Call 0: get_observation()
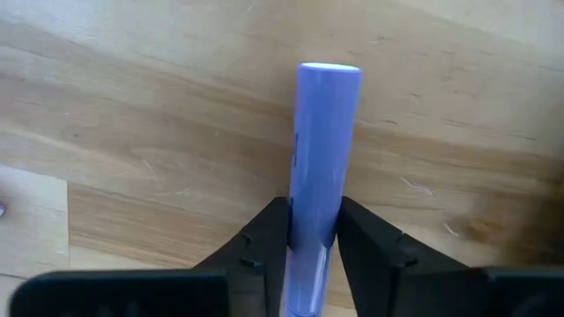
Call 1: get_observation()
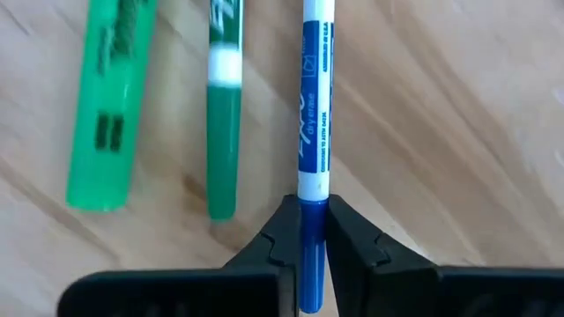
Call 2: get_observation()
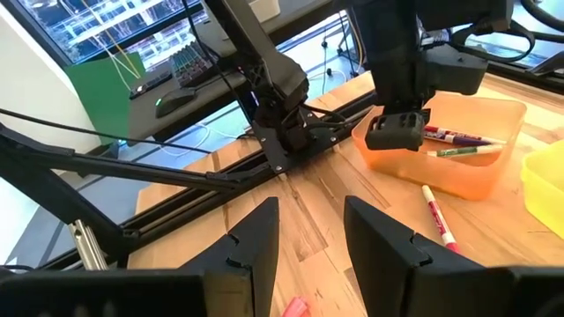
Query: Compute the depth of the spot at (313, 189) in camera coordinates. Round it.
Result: about 45 cm
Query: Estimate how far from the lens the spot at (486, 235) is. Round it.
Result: about 31 cm
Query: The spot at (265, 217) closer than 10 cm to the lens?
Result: yes
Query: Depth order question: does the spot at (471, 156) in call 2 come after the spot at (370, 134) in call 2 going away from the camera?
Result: yes
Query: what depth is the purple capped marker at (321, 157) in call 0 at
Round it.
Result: about 8 cm
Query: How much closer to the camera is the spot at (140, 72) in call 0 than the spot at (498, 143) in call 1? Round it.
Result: 2 cm
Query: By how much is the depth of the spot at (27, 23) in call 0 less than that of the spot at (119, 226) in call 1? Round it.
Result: 3 cm
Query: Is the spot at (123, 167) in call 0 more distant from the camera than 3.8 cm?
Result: yes
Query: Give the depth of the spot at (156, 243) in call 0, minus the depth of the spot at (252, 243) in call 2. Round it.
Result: 4 cm
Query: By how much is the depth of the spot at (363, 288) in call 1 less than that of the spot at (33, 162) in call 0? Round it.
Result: 3 cm
